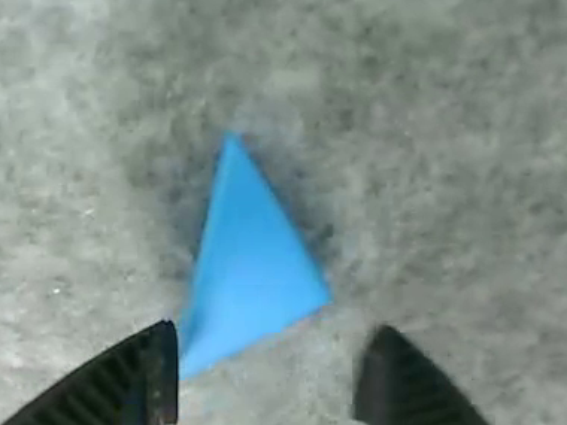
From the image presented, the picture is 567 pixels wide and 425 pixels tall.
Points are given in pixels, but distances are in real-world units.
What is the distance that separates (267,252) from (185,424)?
0.149 ft

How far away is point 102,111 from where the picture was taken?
117mm

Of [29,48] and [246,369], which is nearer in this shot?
[29,48]

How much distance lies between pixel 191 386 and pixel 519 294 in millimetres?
66

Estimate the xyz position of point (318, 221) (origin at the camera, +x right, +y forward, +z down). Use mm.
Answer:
(6, 125, 2)

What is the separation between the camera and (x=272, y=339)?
13.3 cm

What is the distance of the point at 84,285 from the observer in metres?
0.128

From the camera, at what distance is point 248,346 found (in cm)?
13.3

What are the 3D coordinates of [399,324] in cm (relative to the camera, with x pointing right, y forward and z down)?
(2.2, 13.3, 2.2)

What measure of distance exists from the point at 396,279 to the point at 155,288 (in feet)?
0.151

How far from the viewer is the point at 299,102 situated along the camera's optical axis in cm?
11.7

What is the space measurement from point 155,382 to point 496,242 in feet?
0.218

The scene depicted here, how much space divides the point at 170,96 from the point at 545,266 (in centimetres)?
7.5

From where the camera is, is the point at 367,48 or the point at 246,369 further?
the point at 246,369

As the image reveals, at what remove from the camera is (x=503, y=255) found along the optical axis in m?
0.128

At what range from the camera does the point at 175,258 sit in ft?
0.414

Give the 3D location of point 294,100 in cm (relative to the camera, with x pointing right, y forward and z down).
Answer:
(0.2, 11.7, -1.9)

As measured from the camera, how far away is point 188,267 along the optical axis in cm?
12.7

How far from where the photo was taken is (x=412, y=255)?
128 mm
